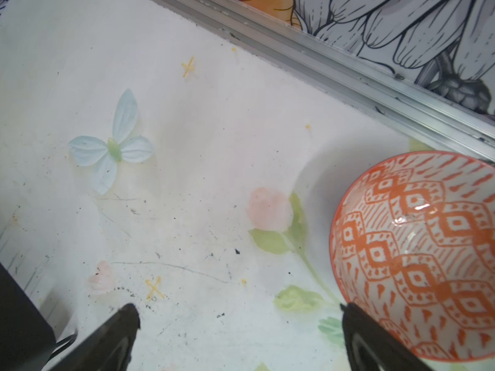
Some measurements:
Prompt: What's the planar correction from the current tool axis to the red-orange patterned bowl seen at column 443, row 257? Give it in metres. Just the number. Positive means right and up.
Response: (0.161, -0.024)

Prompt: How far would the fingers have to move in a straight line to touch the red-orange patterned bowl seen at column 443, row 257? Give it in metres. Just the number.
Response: 0.174

